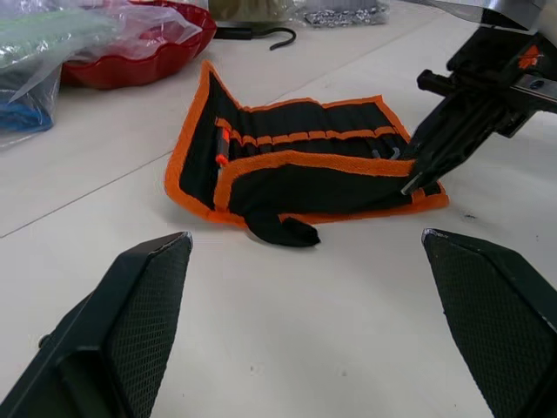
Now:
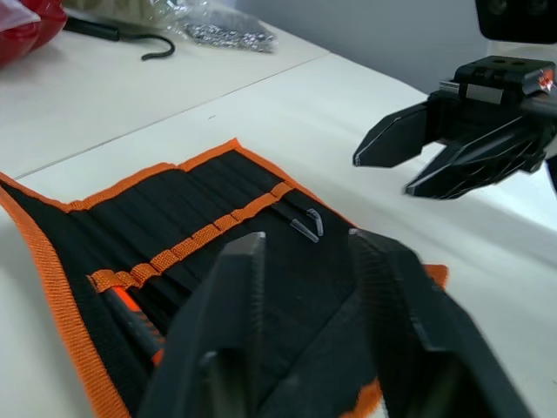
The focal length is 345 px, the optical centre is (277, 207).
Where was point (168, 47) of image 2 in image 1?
[290, 36]
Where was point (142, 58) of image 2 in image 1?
[270, 49]
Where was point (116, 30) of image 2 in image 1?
[249, 30]
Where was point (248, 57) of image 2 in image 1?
[361, 31]
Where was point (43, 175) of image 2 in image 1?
hidden
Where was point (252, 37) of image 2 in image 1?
[364, 12]
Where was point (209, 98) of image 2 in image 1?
[325, 71]
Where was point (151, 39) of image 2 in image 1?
[277, 32]
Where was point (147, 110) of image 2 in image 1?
[276, 86]
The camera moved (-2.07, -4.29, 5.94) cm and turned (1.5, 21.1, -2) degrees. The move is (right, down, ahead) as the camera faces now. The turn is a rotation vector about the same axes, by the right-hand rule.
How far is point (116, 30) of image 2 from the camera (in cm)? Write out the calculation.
Match in image 1: (249, 30)
Lens distortion: small
Corrected for the turn = (249, 30) rotated by (-1.5, -21.1, 2) degrees = (119, 21)
Disparity in y = 21 − 30 = -9 px, too small to triangulate
Estimated depth ≈ 41.2 cm
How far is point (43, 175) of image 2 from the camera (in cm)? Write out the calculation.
Match in image 1: hidden, so can't triangulate
Estimated depth ≈ 21.7 cm
